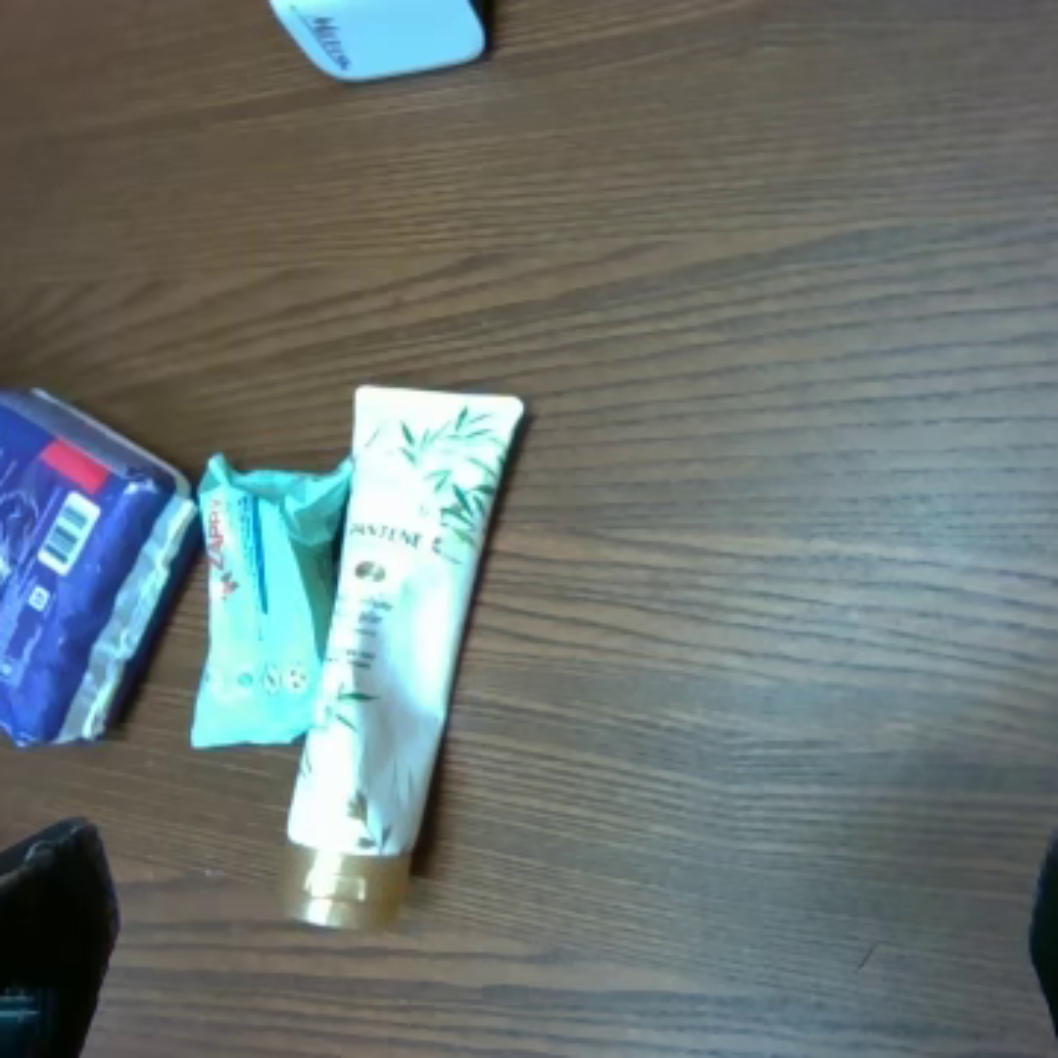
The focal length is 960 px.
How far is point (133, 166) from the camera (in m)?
0.504
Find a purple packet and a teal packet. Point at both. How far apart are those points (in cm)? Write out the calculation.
Purple packet: at (42, 553), depth ~ 40.8 cm
Teal packet: at (271, 509), depth ~ 39.5 cm
Offset across the image ~ 10.5 cm
Depth offset = 40.8 - 39.5 = 1.3 cm
Straight-line distance = sqrt(offset across the image**2 + depth offset**2) = sqrt(10.5**2 + 1.3**2) = 10.6 cm
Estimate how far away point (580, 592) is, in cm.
38.5
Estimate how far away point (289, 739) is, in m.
0.397
